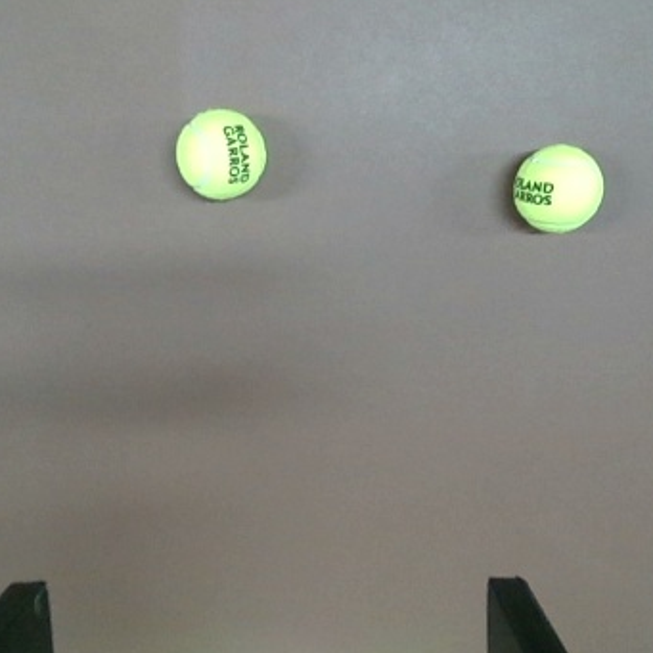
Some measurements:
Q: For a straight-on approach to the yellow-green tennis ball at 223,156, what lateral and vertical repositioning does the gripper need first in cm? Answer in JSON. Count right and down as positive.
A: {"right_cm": -5.7, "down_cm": -13.8}
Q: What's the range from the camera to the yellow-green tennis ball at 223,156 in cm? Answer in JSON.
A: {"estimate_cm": 55.6}
